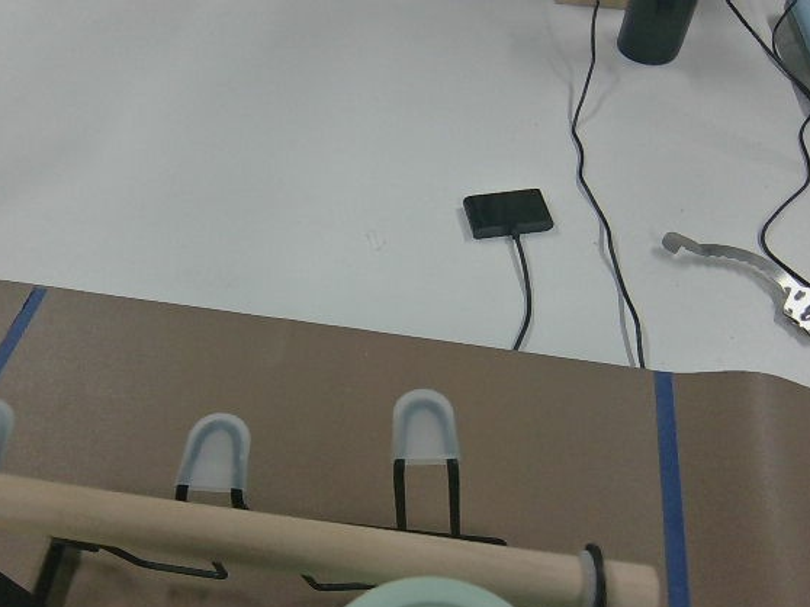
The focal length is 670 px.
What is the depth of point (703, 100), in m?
0.719
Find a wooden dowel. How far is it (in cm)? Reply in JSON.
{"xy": [299, 545], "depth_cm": 16.6}
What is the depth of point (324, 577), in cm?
16.9
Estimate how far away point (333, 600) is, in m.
0.331
